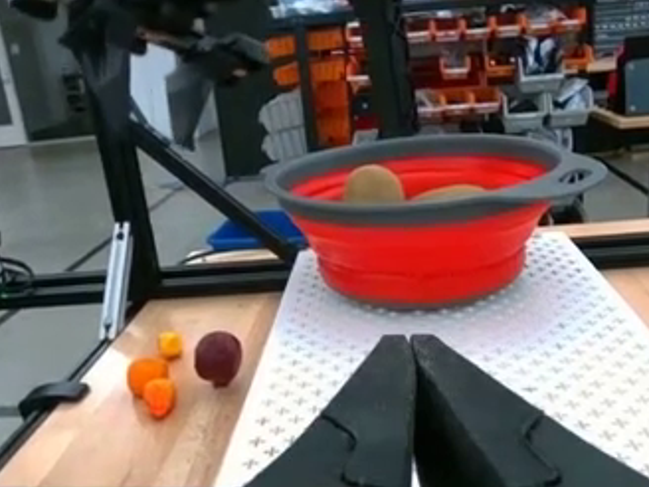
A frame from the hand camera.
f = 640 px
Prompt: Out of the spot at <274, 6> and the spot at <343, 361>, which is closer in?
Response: the spot at <343, 361>

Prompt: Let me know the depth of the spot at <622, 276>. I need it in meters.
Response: around 0.75 metres

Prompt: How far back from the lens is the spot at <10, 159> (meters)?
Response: around 5.99 metres

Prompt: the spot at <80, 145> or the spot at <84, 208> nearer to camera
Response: the spot at <84, 208>

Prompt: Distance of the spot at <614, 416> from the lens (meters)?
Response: around 0.28 metres

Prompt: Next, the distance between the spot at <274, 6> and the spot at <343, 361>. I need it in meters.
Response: around 2.99 metres

